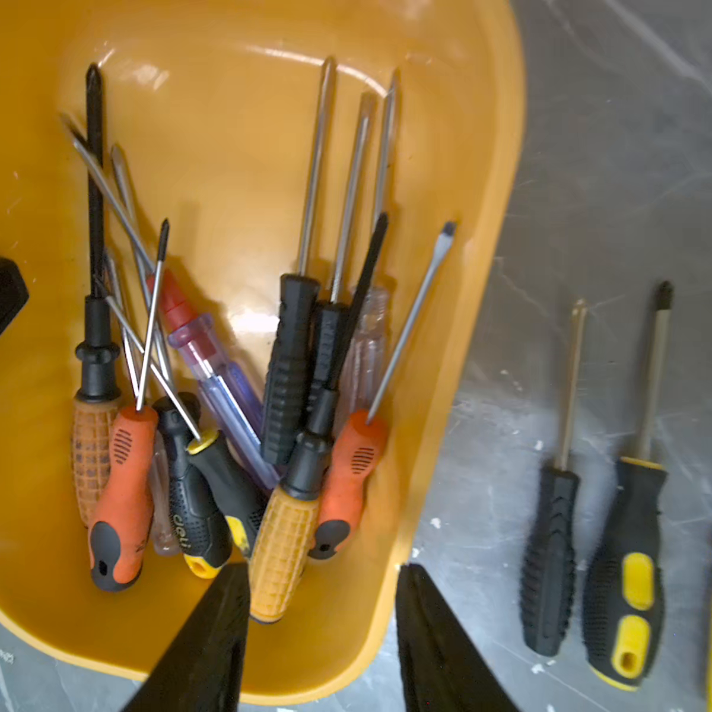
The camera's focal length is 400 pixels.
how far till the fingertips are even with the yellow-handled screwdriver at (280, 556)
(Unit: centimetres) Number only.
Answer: 4.8
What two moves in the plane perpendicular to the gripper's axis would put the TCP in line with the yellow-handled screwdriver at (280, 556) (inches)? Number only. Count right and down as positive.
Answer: -0.5, 2.0
